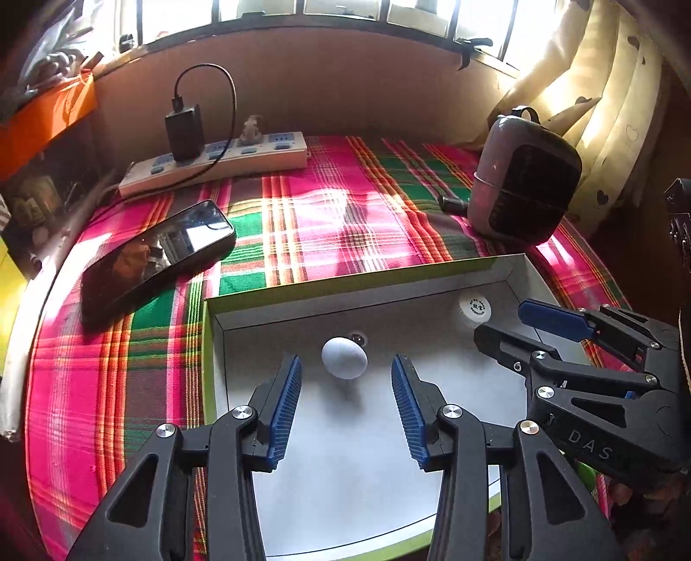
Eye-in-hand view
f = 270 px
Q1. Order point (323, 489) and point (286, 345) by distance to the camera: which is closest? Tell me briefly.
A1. Closer: point (323, 489)

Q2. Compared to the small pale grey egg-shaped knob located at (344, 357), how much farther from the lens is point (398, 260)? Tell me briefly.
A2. 7.8 centimetres.

